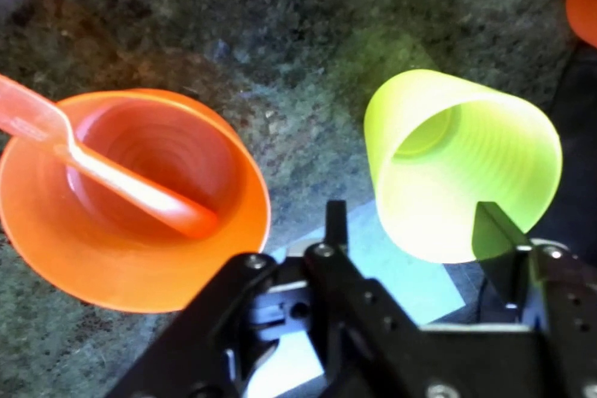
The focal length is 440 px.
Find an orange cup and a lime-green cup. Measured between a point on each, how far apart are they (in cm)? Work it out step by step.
Orange cup: pixel (94, 245), depth: about 24.1 cm
Lime-green cup: pixel (463, 147), depth: about 24.5 cm
Offset in the image plane: about 20.9 cm
Depth offset = 24.5 - 24.1 = 0.4 cm
Distance = sqrt(offset in the image plane^2 + depth offset^2) = sqrt(20.9^2 + 0.4^2) = 20.9 cm
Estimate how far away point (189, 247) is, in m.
0.257
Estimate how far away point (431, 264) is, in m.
0.308
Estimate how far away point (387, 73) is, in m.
0.238
